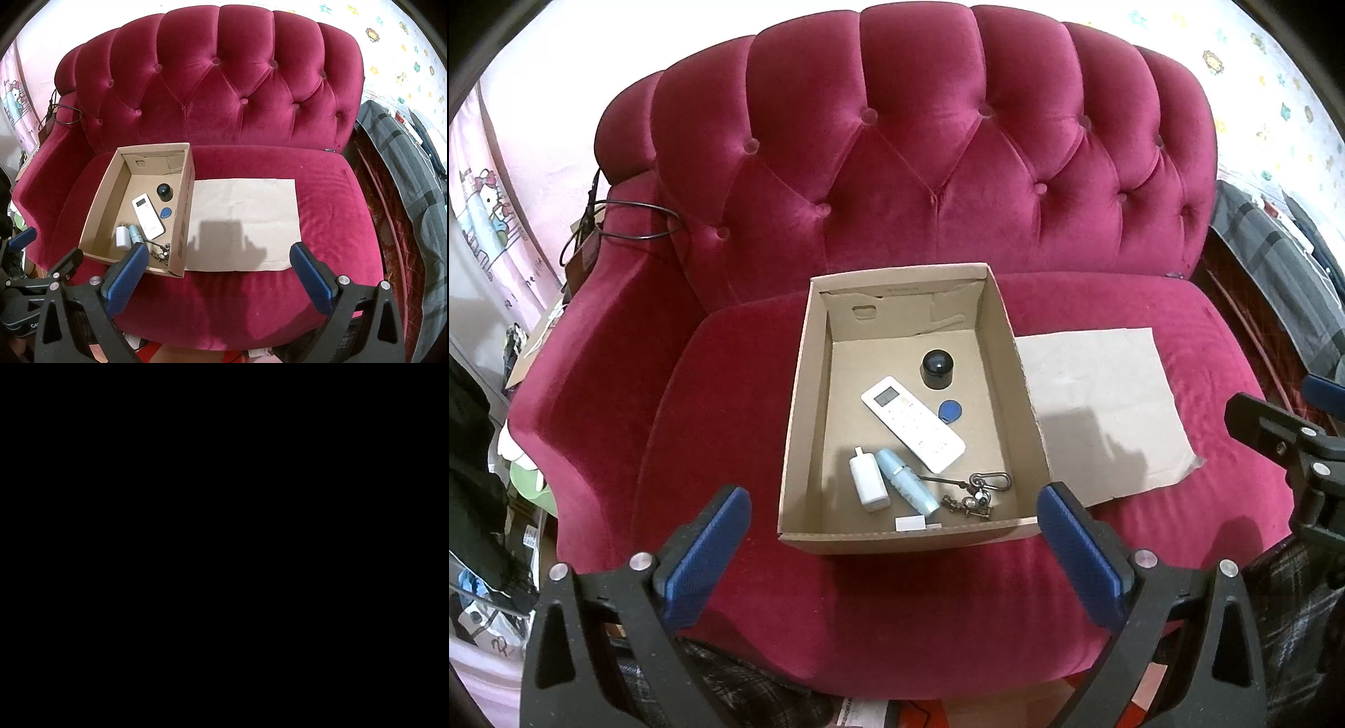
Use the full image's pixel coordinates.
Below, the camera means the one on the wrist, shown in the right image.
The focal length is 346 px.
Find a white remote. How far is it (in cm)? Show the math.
Position in the image: (912, 424)
Endpoints: (899, 438), (927, 407)
Size in pixels = sqrt((927 - 899)^2 + (438 - 407)^2) = 42 px
Real size: about 4.8 cm
Distance = focal length * real size / size in pixels = 346 * 4.8 / 42 = 39.5 cm
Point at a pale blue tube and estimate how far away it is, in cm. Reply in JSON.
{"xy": [907, 488], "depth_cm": 33.8}
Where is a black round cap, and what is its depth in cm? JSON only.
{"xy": [937, 368], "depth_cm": 40.0}
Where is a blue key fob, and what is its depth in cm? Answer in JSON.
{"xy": [949, 410], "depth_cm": 40.3}
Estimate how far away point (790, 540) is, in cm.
23.3
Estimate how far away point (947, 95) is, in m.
0.370
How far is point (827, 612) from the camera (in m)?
0.286
